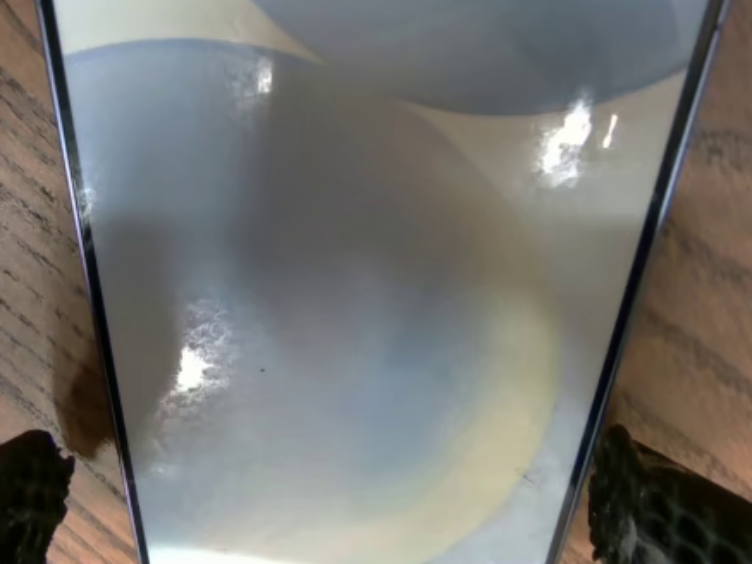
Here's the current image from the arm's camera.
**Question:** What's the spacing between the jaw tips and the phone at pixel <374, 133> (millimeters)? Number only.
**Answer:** 57

